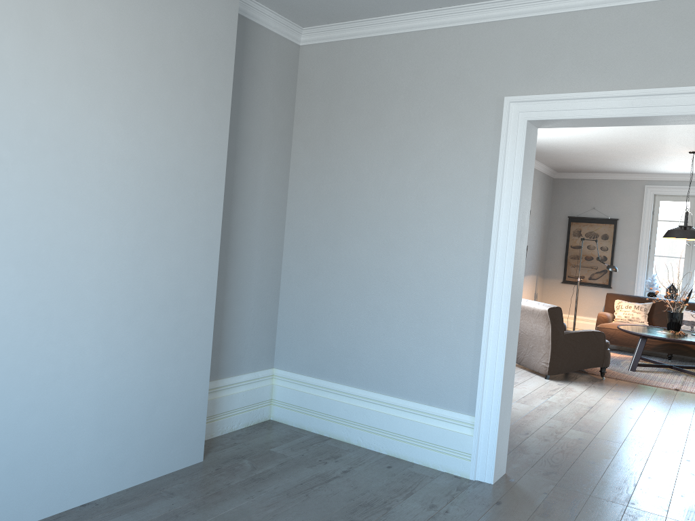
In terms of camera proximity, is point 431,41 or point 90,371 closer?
point 90,371

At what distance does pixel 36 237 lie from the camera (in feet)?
8.13

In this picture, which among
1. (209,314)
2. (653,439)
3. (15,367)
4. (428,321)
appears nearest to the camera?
(15,367)

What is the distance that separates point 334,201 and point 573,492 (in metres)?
2.28

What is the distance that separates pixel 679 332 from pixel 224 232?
6075mm

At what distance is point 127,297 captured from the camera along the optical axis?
2.88m

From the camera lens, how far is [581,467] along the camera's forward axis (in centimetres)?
382

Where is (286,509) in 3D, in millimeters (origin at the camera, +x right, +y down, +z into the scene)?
(-292, 1218, 2894)

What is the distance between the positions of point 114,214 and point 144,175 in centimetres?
25

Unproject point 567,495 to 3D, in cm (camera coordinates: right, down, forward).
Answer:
(123, 133, 336)

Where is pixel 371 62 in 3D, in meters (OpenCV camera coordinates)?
(0.16, -1.27, 3.93)

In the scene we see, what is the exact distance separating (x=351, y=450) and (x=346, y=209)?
60.9 inches

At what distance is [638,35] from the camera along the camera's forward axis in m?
3.08

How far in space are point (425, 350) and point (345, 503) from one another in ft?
3.45

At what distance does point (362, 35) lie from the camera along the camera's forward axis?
3955mm

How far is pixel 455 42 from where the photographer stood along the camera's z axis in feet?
11.9

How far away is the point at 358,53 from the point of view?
3.99m

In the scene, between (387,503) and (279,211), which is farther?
(279,211)

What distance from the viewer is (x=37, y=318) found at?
251 centimetres

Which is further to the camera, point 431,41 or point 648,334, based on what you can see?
point 648,334

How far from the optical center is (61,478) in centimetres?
267

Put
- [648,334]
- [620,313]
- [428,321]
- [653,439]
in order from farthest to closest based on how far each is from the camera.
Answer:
[620,313]
[648,334]
[653,439]
[428,321]

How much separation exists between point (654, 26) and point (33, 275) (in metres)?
3.15
